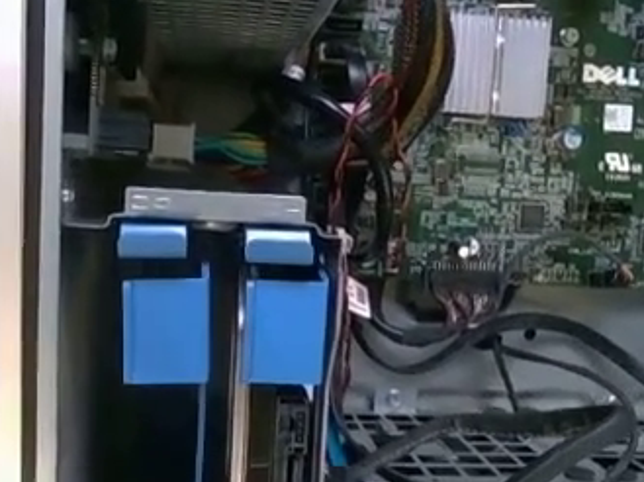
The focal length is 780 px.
Measured from the camera, pixel column 629, row 373 is 36.0 centimeters away.
Comparing how far pixel column 511, row 330 and pixel column 513, row 455 are from the camera, the farther is pixel column 511, row 330.
From where the picture was taken, pixel column 478, row 273 is about 34.0 centimeters away.
